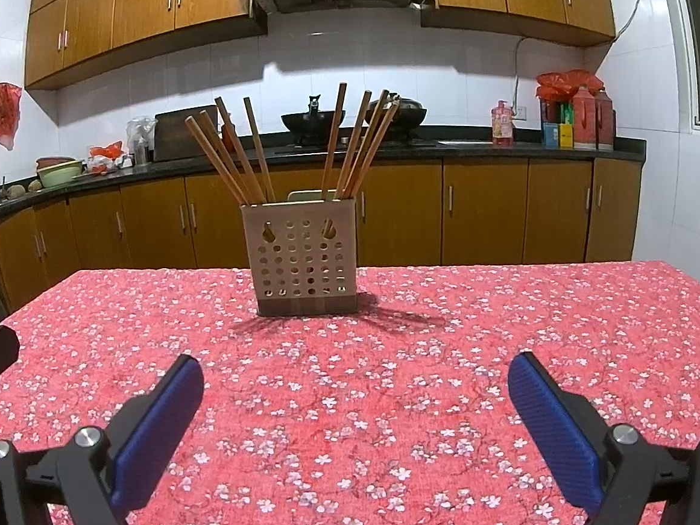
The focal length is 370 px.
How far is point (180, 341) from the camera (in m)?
0.40
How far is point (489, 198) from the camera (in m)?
1.59
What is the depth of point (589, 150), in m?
1.54
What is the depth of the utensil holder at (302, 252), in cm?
44.5
